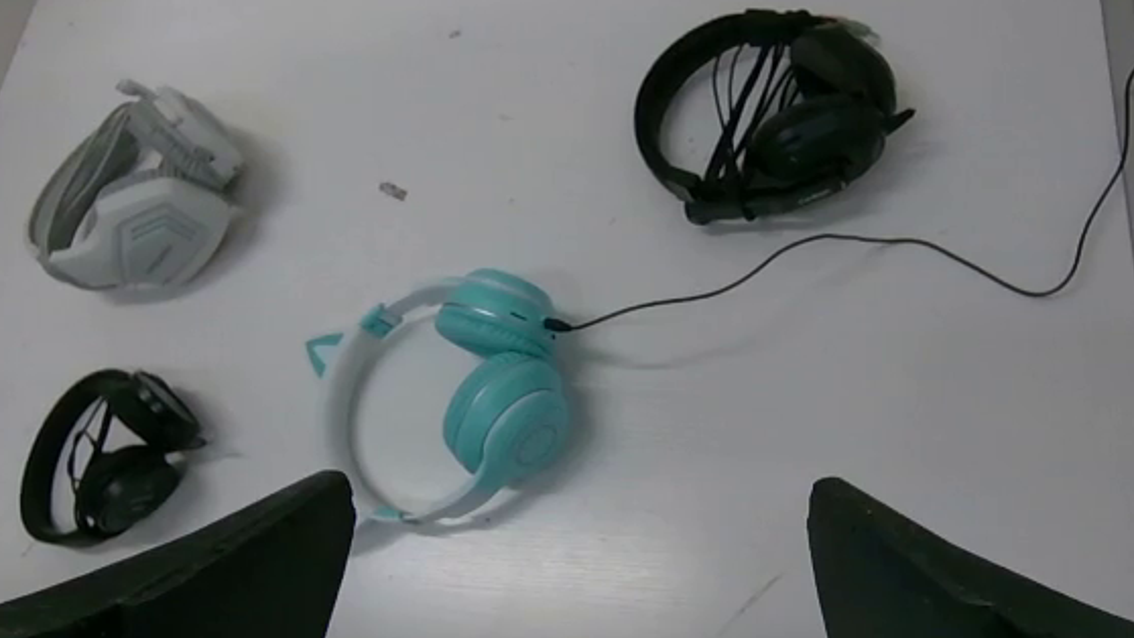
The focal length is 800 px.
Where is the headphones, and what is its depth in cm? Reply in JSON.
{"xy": [112, 224], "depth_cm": 64.1}
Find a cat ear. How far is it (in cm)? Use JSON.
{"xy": [316, 344], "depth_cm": 64.2}
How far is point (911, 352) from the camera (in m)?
0.522
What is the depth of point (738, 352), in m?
0.554
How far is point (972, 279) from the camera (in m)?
0.528
